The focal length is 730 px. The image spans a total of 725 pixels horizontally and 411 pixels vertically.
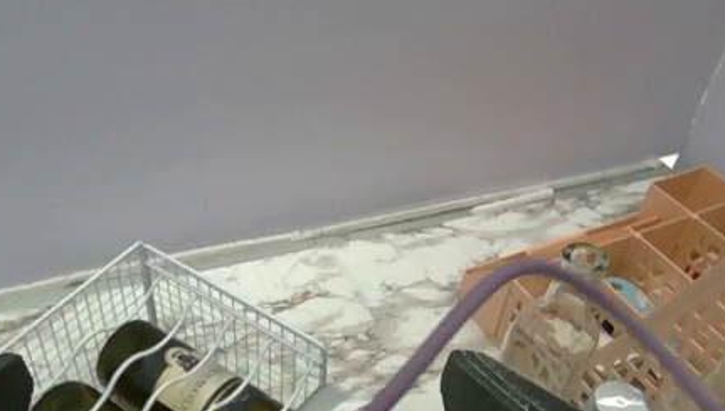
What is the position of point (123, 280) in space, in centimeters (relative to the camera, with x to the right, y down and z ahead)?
(-26.9, 8.4, 79.0)

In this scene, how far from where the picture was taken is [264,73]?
74.1 cm

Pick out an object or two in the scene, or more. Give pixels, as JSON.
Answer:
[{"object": "rack", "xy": [216, 304]}]

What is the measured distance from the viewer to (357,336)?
76.1cm

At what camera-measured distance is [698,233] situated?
32.43 inches

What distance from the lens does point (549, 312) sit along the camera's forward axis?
62.7cm

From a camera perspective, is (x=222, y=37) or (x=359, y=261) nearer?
(x=222, y=37)

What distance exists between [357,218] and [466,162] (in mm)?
151

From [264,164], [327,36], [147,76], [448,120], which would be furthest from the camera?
[448,120]

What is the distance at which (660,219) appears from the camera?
2.750ft

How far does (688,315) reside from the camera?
0.546m

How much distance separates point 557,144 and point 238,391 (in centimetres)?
57.7

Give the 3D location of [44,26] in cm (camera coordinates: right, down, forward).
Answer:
(-27.9, -15.7, 62.3)

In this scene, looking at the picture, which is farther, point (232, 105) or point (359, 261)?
point (359, 261)

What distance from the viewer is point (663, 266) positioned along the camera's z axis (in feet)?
2.529

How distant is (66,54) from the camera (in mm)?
646

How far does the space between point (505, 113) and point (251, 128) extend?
0.315 m

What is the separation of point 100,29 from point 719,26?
2.424 feet
